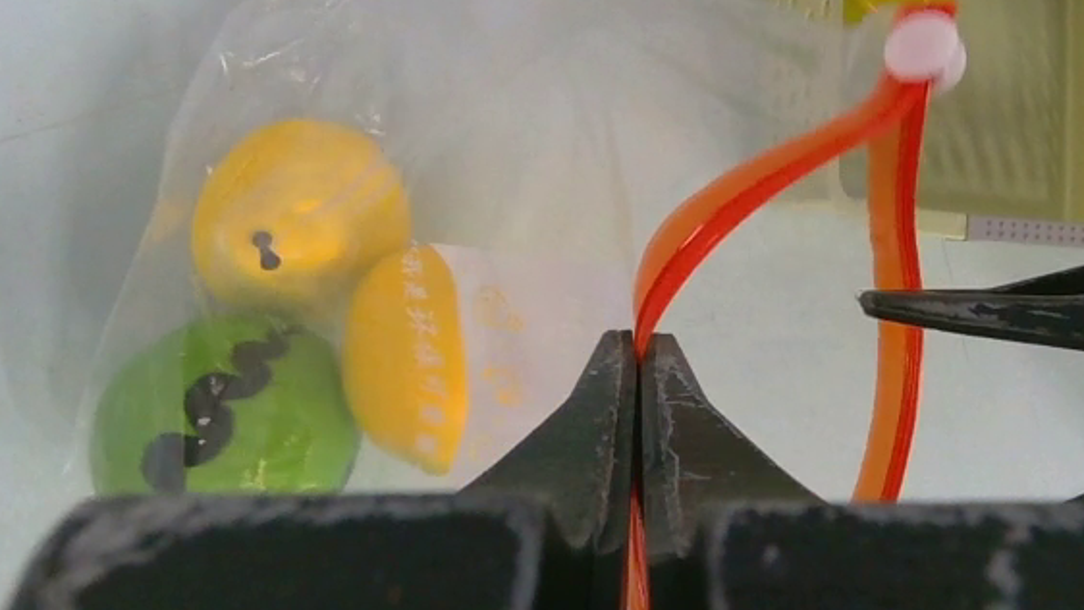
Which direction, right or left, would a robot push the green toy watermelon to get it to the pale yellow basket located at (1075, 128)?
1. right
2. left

1.

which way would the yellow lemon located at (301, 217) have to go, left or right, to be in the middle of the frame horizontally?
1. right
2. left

1.

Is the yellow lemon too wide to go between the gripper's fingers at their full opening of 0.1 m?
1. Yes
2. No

2.

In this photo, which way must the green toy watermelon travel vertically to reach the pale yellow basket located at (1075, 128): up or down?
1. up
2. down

1.

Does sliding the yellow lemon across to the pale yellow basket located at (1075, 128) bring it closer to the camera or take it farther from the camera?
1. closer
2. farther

2.

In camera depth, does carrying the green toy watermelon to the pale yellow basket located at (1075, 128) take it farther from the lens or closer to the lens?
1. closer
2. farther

2.

